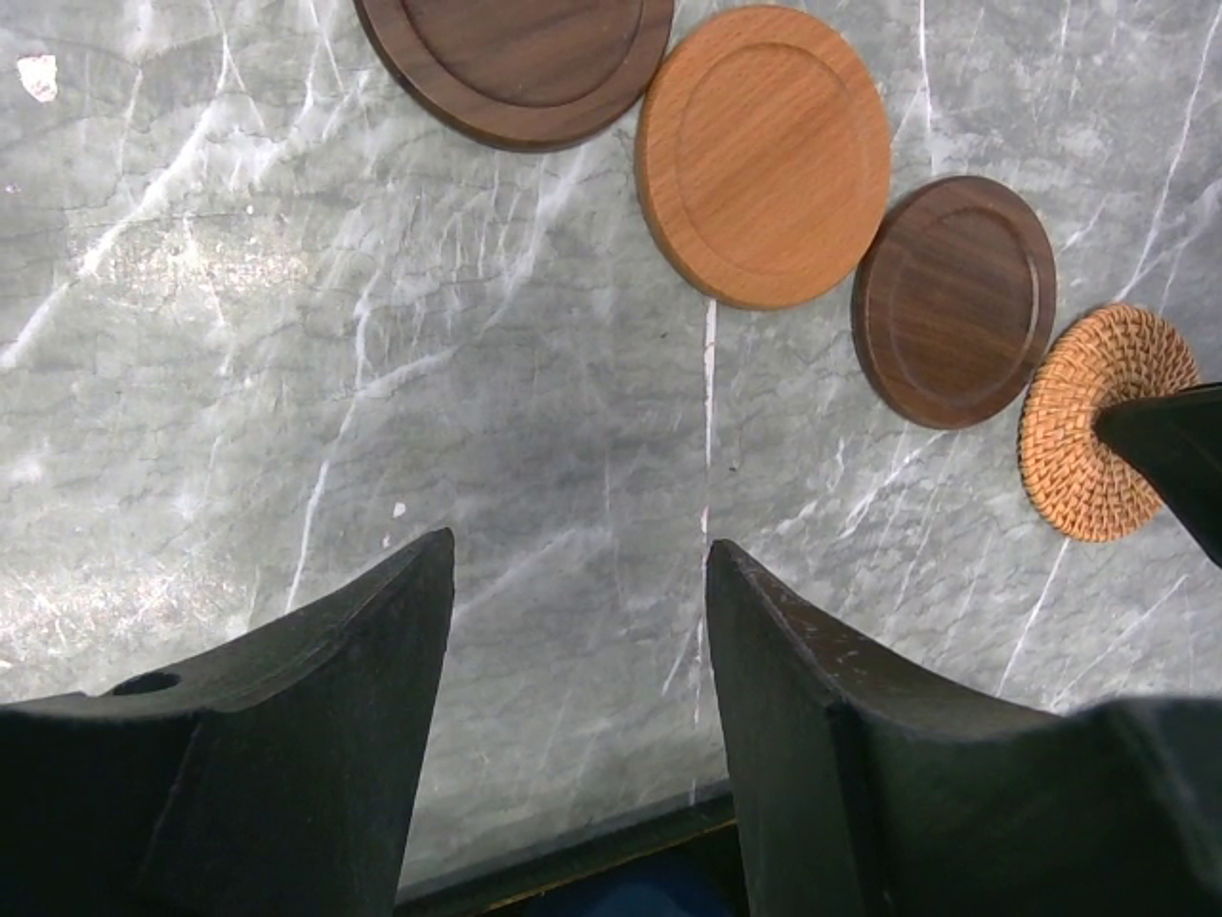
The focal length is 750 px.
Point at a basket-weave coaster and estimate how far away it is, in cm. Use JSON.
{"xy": [1121, 354], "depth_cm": 30.1}
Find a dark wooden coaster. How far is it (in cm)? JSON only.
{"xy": [957, 277], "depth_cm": 26.5}
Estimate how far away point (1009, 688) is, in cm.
32.2
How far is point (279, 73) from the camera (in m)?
0.19
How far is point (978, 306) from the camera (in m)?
0.27
